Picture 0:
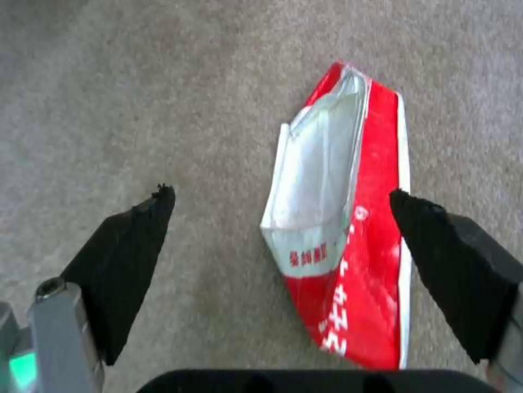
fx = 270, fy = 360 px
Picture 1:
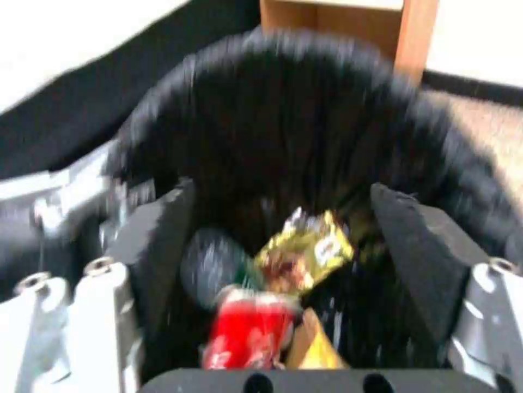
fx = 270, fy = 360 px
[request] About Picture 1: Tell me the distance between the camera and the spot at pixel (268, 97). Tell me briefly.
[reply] Roughly 22.0 centimeters from the viewpoint.
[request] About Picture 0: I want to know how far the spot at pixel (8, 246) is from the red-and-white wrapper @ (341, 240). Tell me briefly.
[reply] The distance is about 21.9 centimeters.
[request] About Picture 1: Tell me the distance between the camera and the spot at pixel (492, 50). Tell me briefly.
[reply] I'd estimate 72.3 centimeters.
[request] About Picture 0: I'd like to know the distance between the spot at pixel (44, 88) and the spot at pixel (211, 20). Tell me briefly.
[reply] Close to 14.2 centimeters.
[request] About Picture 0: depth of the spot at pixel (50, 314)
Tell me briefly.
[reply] The spot at pixel (50, 314) sits about 6.3 centimeters away.
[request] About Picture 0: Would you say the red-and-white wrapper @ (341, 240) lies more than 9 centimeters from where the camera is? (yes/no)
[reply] Yes.
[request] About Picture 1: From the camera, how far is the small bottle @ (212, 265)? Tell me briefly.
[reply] Estimated at 26.4 centimeters.
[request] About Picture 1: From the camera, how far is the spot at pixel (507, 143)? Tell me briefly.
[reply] It's 67.7 centimeters away.
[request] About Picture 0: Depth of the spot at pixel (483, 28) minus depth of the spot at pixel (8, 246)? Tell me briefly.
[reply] 6.3 centimeters.
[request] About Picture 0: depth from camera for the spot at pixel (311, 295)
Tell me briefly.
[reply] Approximately 16.0 centimeters.
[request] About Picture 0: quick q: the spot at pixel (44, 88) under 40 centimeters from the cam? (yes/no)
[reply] Yes.
